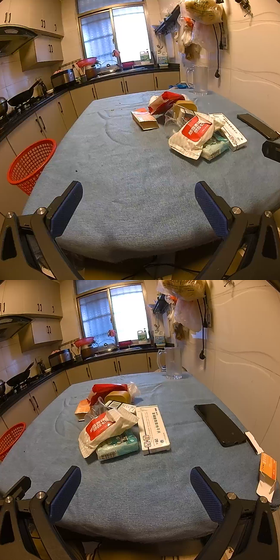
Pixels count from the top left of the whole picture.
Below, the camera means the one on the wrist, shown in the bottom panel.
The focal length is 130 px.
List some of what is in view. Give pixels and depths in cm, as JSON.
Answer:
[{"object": "table", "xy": [138, 484], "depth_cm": 19.0}]

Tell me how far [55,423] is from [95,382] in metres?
0.406

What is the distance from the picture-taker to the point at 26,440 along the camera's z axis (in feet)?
1.028

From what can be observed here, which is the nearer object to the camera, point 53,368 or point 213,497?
point 213,497

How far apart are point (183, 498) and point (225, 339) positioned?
638 millimetres

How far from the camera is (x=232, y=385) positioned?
1.542ft

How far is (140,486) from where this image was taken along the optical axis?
0.187 metres

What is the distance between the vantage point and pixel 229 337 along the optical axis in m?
0.389

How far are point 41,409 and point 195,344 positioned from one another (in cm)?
148.1

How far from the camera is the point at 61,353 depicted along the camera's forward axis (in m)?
1.361

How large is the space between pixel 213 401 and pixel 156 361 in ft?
4.179

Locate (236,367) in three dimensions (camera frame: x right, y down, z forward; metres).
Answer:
(0.404, -0.226, 0.412)

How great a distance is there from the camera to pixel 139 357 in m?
1.468

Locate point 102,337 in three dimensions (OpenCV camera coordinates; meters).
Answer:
(-0.625, -1.413, 1.860)

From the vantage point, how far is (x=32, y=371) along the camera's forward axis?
4.451 ft

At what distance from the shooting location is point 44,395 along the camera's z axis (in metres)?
1.112

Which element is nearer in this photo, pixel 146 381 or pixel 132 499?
pixel 132 499

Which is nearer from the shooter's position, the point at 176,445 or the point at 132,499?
the point at 132,499
